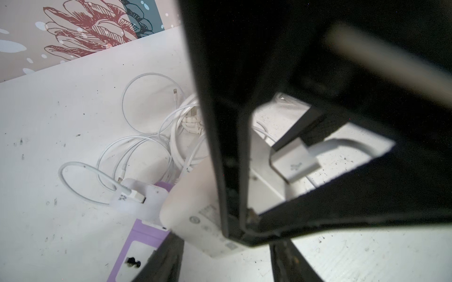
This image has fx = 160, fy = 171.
Asked which side of the USB plug the white charger block located at x=195, y=220 is on, which answer would be a lie, right or left?
right
If the USB plug were slid sideways to the farther side edge of the photo, which edge would it reach, right or left?
left
